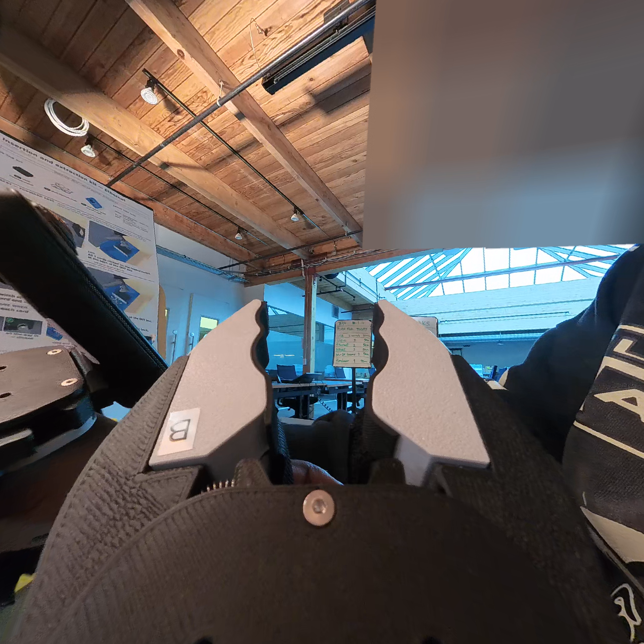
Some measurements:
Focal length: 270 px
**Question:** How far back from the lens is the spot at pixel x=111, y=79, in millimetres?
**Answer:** The depth is 2466 millimetres.

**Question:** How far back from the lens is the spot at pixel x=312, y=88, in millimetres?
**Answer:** The depth is 2495 millimetres.

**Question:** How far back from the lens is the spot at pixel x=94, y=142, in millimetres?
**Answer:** The depth is 3159 millimetres.

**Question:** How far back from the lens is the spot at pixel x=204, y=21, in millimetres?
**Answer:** The depth is 2049 millimetres.

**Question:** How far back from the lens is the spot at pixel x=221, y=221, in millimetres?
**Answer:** The depth is 4741 millimetres.

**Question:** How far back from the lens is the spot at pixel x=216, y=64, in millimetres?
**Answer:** The depth is 2248 millimetres.

